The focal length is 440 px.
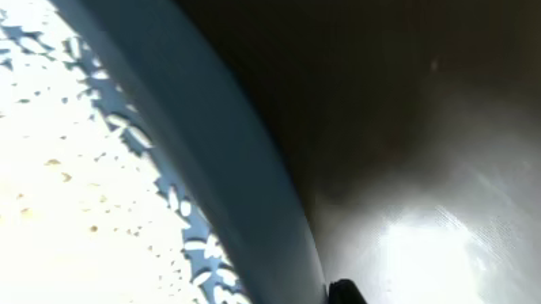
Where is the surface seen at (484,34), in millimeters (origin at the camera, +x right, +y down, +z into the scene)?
(46, -25, 90)

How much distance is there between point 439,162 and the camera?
10.2 centimetres

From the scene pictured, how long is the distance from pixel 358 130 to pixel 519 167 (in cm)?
3.9

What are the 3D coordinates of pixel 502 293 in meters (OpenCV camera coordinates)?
(0.061, 0.038, 0.110)

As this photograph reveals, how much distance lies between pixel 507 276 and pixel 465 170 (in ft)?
0.106

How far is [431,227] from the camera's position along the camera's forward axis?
109 mm

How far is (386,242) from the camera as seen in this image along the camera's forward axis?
114 millimetres

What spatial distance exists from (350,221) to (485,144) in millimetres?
39

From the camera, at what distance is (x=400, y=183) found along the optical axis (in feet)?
0.352

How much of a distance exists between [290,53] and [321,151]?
0.083ft

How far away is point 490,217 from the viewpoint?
0.104m

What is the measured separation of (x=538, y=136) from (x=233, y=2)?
7.6 centimetres

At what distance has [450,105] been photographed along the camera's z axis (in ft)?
0.318

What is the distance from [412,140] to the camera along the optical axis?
102 mm

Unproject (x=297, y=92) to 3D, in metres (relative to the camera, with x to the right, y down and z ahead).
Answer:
(0.007, -0.014, 0.106)

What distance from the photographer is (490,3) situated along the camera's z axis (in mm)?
87

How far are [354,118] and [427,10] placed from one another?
29 millimetres

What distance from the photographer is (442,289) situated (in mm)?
115
